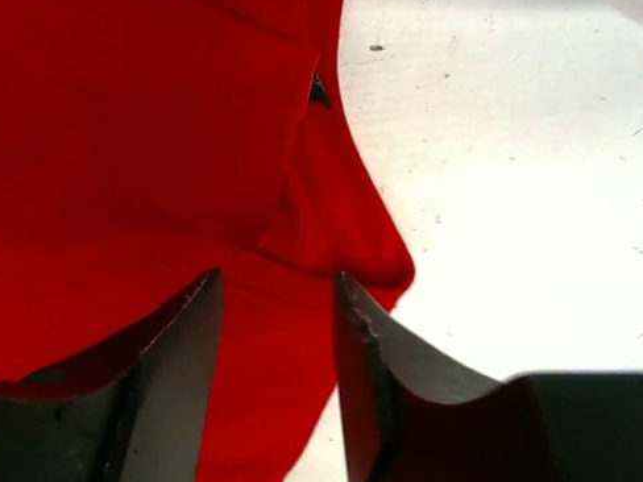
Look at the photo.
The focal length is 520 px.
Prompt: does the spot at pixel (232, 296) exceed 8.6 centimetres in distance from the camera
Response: yes

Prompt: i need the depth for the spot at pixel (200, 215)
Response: 18 centimetres

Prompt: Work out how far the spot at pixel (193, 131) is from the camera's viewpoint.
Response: 16 centimetres

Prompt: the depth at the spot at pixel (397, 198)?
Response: 20 centimetres

